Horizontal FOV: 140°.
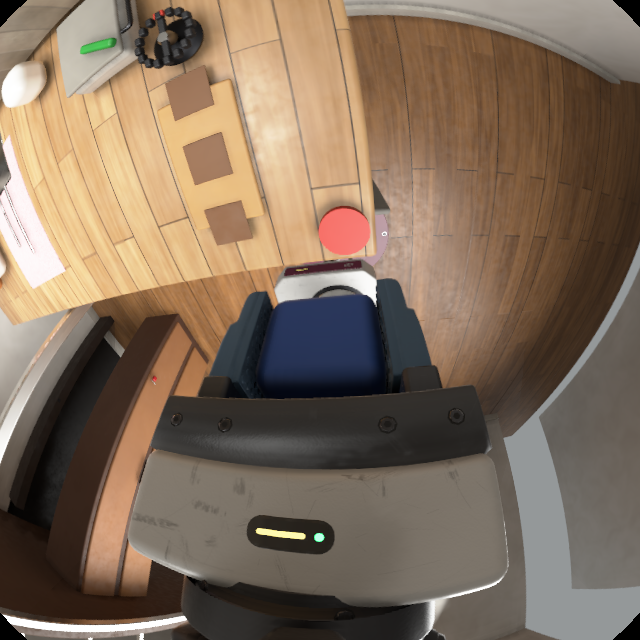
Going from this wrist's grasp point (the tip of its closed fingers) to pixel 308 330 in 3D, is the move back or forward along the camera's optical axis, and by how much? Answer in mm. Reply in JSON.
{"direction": "back", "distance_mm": 29}

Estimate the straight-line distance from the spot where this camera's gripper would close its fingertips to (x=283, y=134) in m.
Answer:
0.41

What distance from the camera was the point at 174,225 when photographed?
0.49 metres

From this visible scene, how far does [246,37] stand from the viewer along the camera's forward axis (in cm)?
23.7

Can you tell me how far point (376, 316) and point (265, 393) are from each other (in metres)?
0.05

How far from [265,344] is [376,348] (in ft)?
0.14

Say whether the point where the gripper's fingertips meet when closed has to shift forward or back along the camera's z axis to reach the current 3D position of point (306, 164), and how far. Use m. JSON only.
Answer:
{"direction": "forward", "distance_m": 0.278}

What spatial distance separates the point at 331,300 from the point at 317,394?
43mm

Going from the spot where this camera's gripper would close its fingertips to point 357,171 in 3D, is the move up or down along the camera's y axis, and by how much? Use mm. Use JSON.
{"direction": "up", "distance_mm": 263}

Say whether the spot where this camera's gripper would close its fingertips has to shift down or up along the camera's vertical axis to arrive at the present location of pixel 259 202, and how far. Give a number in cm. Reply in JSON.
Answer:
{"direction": "up", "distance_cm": 21.9}

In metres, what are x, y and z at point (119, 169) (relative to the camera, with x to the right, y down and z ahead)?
(-0.444, -0.333, 0.390)

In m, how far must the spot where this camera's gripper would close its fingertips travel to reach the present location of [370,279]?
0.72

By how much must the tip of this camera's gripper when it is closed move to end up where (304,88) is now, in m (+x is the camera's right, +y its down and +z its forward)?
(-0.029, -0.379, 0.181)

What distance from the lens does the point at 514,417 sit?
10.231 ft

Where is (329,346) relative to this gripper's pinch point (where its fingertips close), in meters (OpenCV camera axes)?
(0.000, 0.012, -0.036)

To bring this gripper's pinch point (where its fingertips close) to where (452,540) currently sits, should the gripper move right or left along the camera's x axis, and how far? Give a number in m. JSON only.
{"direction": "right", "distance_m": 0.024}

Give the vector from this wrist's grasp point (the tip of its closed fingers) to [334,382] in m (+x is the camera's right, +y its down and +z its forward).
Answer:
(0.002, 0.024, -0.044)

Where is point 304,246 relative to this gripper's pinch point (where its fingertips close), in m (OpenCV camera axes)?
(-0.035, -0.150, 0.396)

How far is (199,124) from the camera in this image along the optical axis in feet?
1.11

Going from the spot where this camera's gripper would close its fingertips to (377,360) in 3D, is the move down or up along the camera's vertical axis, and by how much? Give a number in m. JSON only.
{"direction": "down", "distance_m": 0.017}
